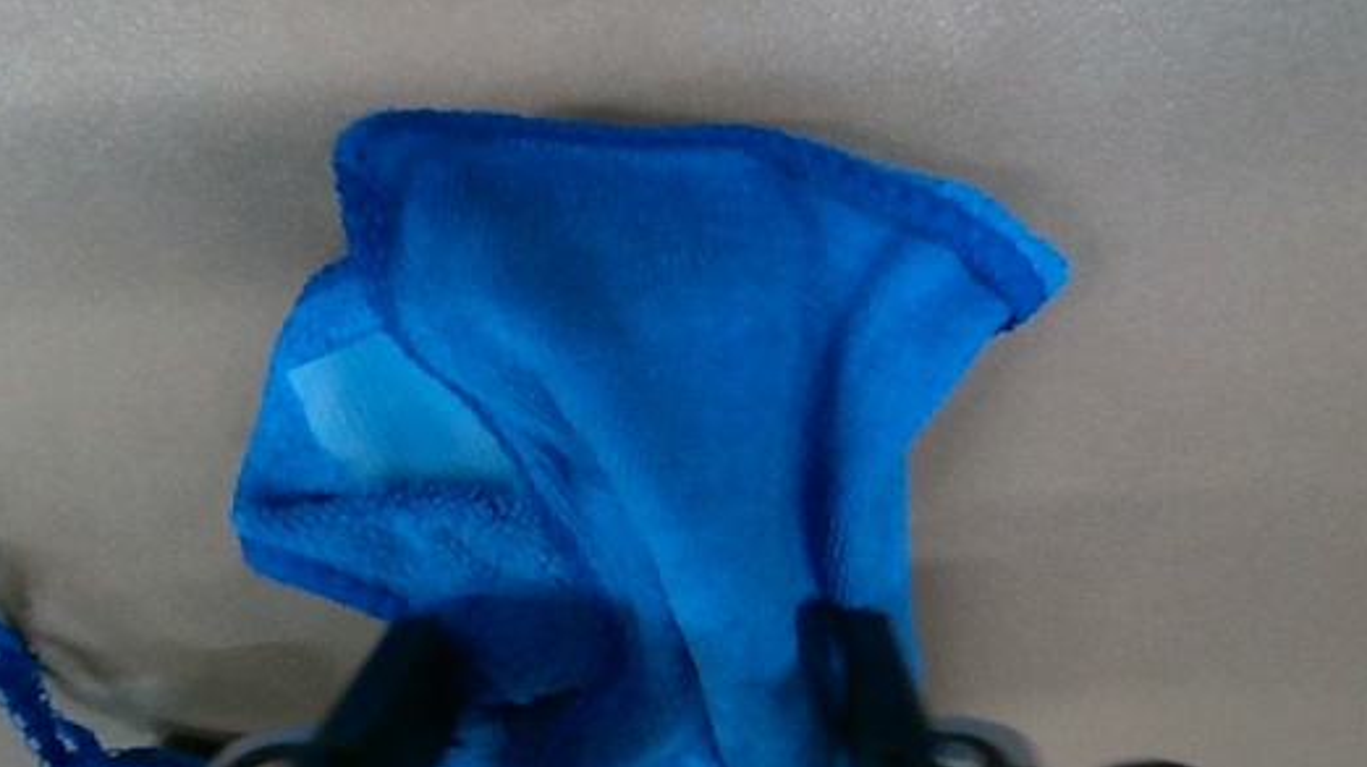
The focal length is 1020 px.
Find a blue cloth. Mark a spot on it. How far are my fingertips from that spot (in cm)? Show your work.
Where the fingertips would meet: at (641, 658), depth ≈ 16.4 cm
Blue cloth: at (601, 396), depth ≈ 13.0 cm
Ahead = object depth - fingertip depth = 13.0 - 16.4 = -3.4 cm
Right of the fingertips ≈ -0.3 cm
Down from the fingertips ≈ -4.6 cm
Total distance = √(ahead² + right² + down²) = √((-3.4)² + (-0.3)² + (-4.6)²) = 5.7 cm
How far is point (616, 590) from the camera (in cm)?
13.9
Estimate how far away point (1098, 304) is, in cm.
15.0
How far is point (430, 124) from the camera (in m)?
0.133
